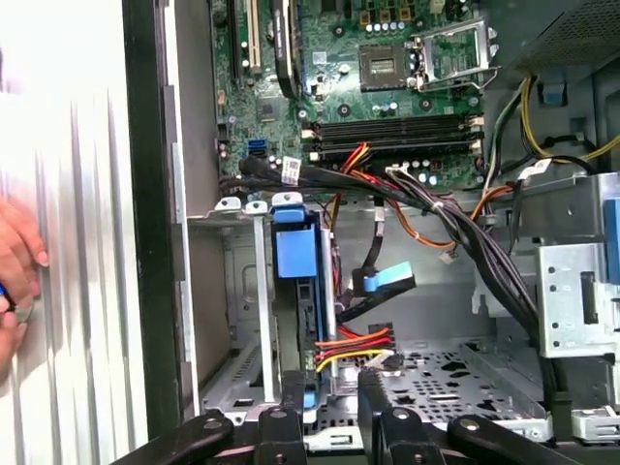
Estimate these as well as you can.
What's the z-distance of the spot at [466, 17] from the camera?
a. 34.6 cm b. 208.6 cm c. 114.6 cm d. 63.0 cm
a
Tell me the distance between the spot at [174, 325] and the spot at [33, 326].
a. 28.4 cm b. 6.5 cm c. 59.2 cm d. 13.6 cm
a
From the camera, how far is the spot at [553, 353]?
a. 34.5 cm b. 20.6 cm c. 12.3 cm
b
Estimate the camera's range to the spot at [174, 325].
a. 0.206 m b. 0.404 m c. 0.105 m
a
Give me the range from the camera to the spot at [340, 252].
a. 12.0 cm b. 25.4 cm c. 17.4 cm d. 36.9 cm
d
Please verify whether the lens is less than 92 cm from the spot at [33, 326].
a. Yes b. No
a
